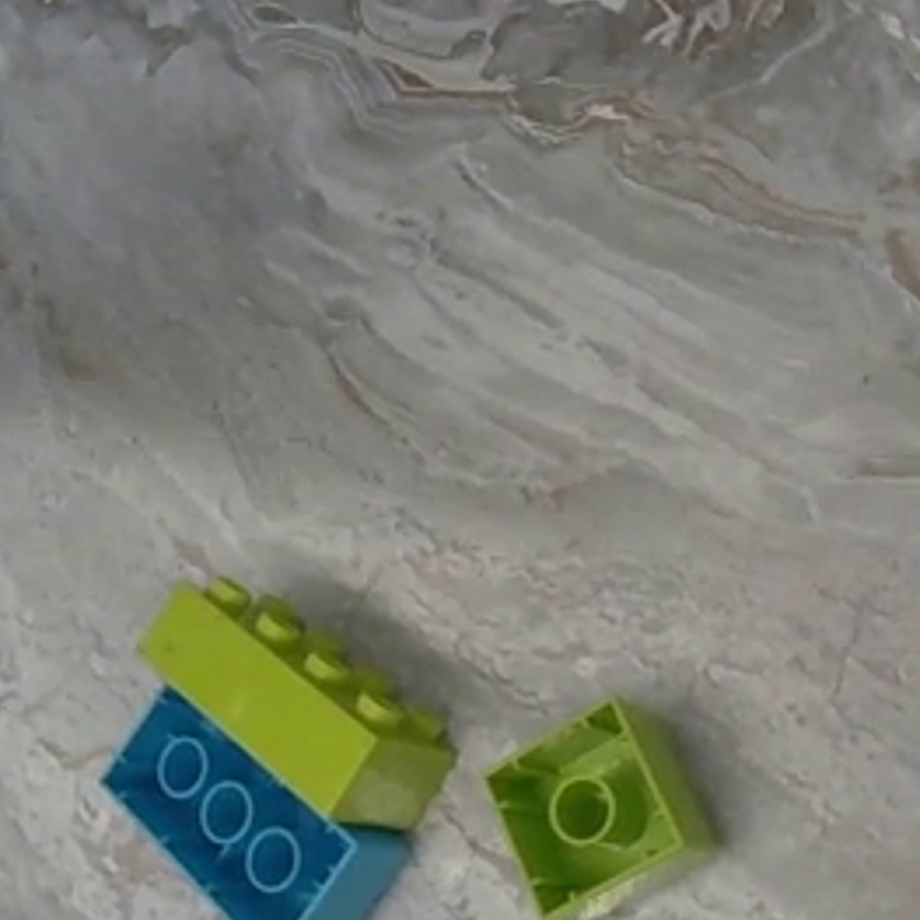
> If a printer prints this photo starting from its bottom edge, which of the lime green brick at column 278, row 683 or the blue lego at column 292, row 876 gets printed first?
the blue lego
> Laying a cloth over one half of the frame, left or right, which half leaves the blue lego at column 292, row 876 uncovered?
right
